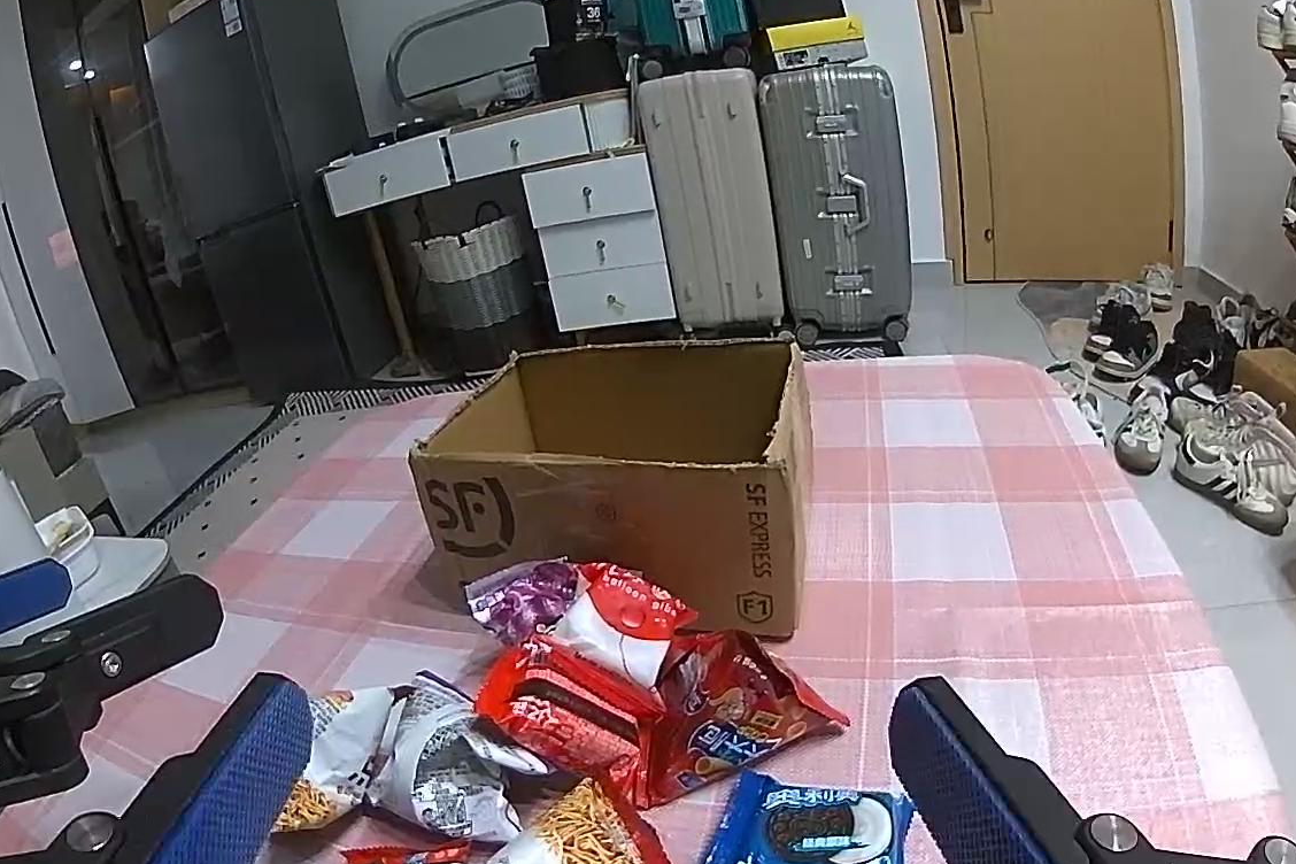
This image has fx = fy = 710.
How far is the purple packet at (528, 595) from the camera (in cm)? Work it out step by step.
Real size: about 5.4 cm
Edges: (478, 621), (576, 572)
Size in the image = sqrt((576 - 478)^2 + (621 - 572)^2) = 110 px
Distance = focal length * real size / size in the image = 710 * 5.4 / 110 = 34.9 cm
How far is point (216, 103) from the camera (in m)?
1.736
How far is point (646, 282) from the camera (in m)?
1.870
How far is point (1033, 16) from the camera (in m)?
1.527
